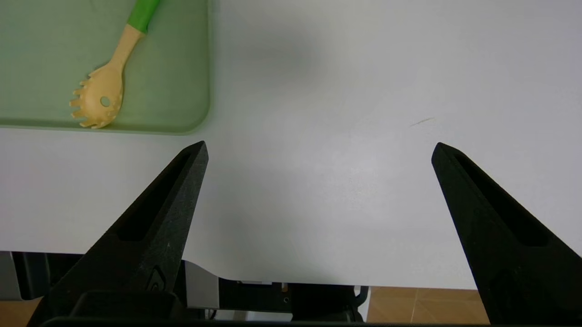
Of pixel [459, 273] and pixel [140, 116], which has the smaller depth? Pixel [140, 116]
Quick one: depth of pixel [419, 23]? 0.262 m
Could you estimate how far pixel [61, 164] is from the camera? 0.298 m
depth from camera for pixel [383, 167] 0.298 m
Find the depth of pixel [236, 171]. 0.299 m
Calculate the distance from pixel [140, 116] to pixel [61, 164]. 0.101 m
